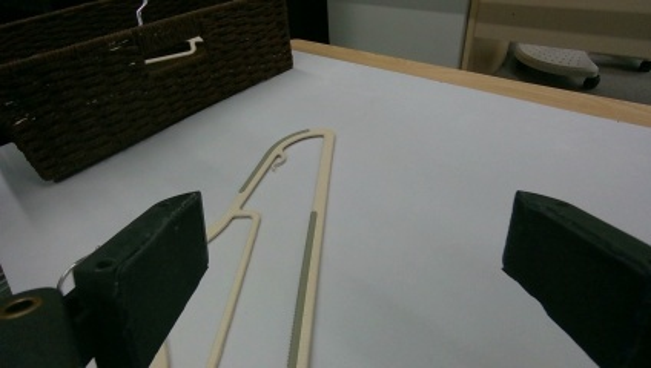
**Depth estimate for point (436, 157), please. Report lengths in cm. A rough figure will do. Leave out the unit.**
33

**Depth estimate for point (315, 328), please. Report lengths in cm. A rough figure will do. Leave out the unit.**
21

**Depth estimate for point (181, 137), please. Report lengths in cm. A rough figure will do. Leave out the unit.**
42

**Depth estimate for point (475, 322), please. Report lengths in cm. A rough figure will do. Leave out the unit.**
21

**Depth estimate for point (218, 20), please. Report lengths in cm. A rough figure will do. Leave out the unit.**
43

